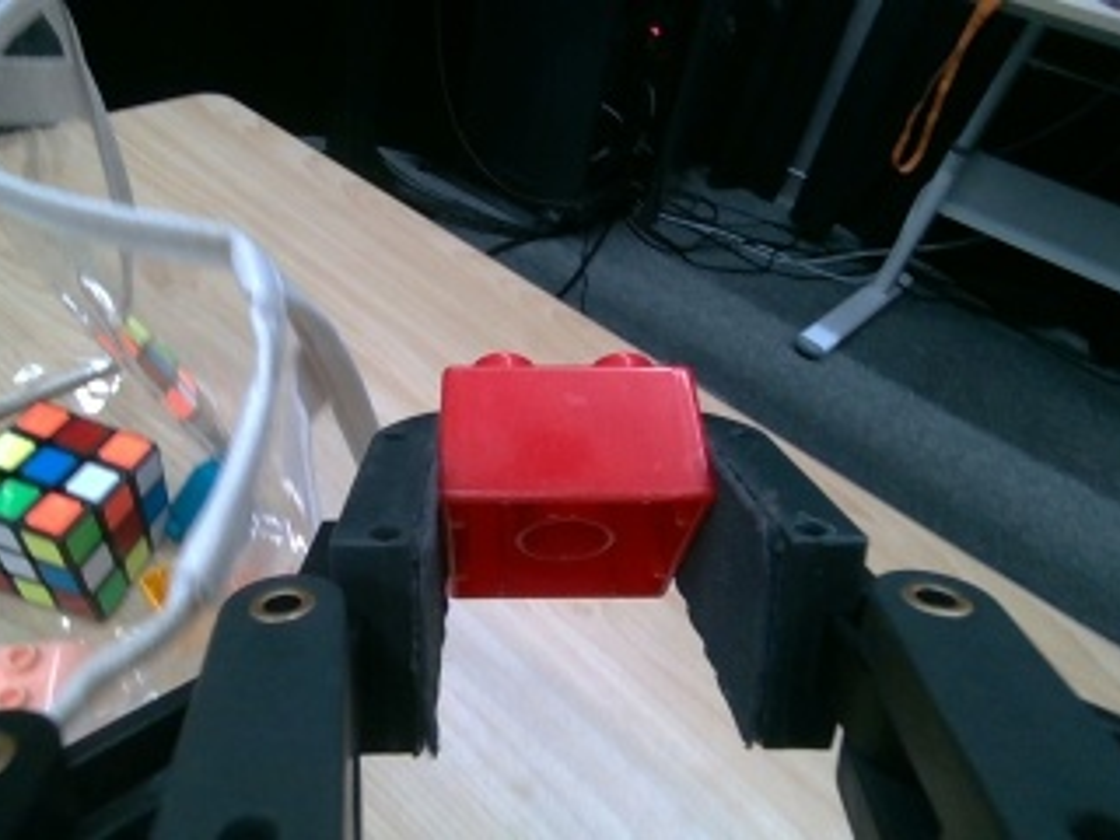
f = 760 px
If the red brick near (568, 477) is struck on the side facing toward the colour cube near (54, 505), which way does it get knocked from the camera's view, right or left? Right.
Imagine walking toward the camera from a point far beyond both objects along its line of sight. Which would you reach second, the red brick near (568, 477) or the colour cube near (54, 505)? The red brick.
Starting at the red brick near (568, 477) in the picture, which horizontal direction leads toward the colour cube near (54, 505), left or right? Left.
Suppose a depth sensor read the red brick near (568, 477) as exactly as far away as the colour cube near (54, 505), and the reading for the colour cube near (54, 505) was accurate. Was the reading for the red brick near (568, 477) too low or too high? Too high.
